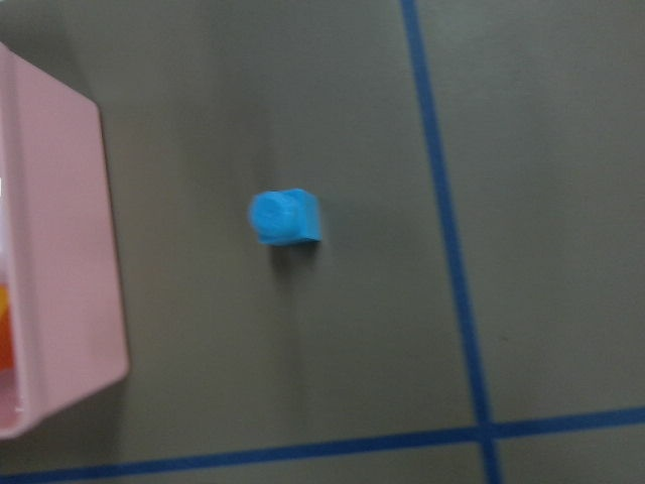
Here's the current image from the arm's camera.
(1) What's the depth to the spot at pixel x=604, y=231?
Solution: 29.2 cm
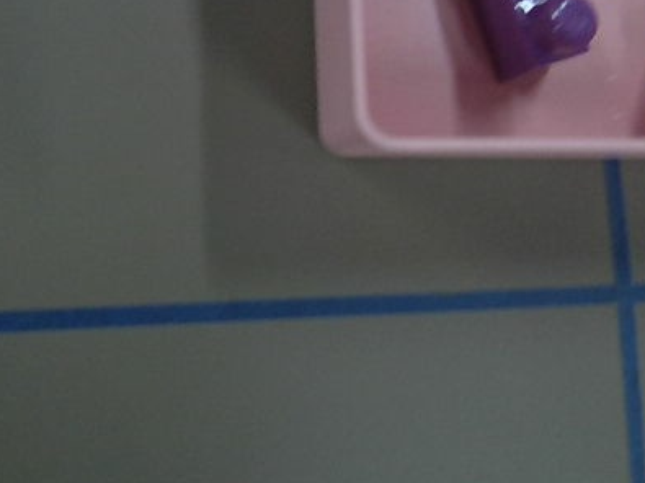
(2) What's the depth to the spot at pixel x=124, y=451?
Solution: 35.0 cm
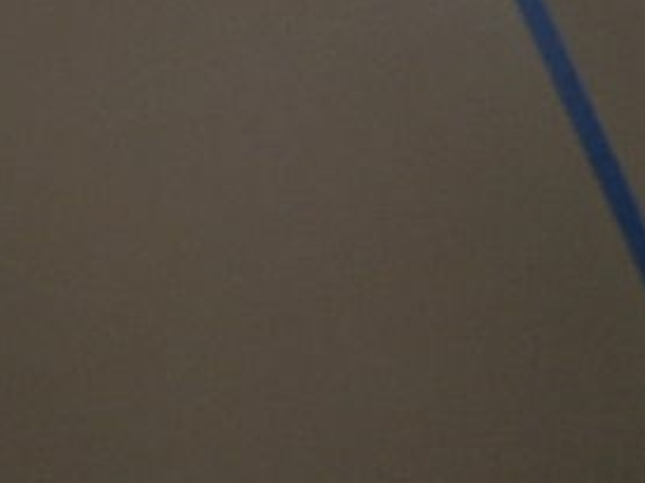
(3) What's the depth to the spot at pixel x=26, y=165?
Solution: 37.9 cm
